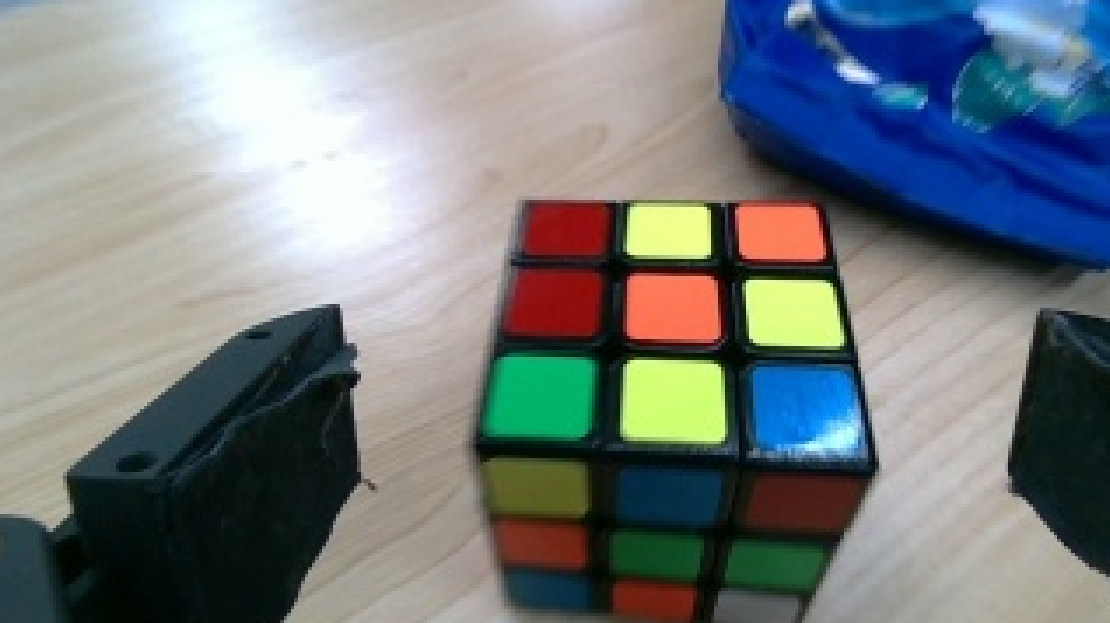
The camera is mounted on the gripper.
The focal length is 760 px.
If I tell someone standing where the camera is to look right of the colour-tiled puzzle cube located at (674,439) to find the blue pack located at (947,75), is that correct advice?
yes
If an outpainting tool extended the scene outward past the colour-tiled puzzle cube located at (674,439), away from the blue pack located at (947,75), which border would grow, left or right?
left
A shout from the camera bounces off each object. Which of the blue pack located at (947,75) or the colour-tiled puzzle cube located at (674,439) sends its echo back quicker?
the colour-tiled puzzle cube
